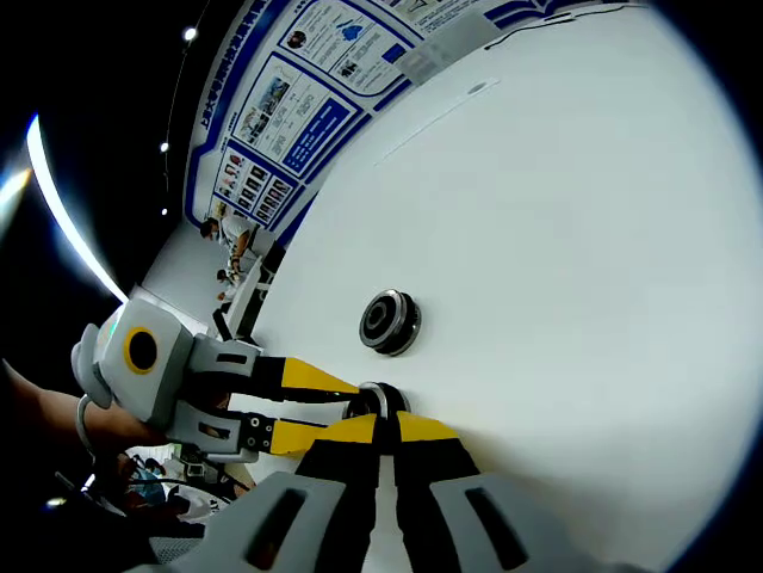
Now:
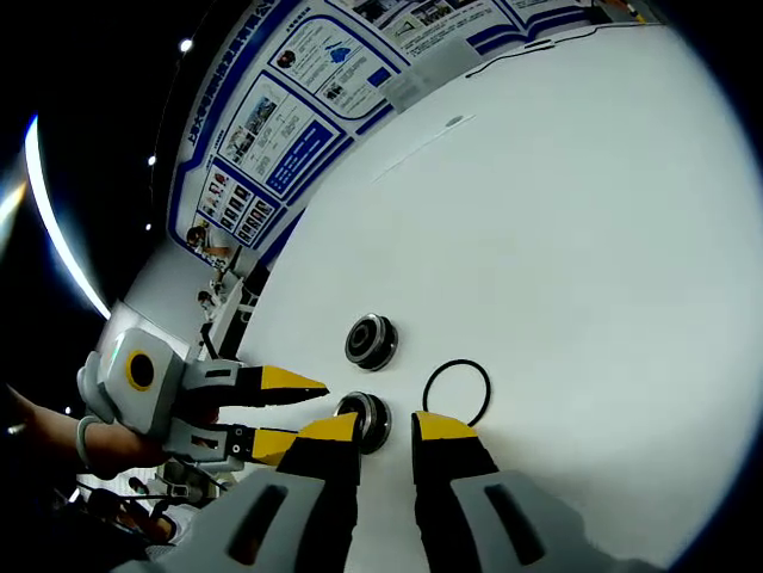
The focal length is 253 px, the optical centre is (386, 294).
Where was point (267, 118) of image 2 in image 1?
[281, 98]
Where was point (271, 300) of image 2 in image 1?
[287, 278]
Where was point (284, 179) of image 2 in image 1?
[301, 158]
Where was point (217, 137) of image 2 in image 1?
[230, 120]
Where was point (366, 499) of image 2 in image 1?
[378, 501]
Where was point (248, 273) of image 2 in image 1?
[266, 253]
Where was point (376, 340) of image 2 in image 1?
[395, 321]
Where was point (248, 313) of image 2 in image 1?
[265, 291]
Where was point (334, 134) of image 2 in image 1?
[351, 111]
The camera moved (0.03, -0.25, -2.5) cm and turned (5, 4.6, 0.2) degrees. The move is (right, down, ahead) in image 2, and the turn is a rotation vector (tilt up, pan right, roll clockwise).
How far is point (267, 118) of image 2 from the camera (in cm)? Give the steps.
Match in image 1: (281, 98)
Lens distortion: too large to triangulate
Estimated depth ~ 176.0 cm
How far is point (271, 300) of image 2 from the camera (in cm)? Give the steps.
Match in image 1: (287, 278)
Lens distortion: too large to triangulate
Estimated depth ~ 57.4 cm
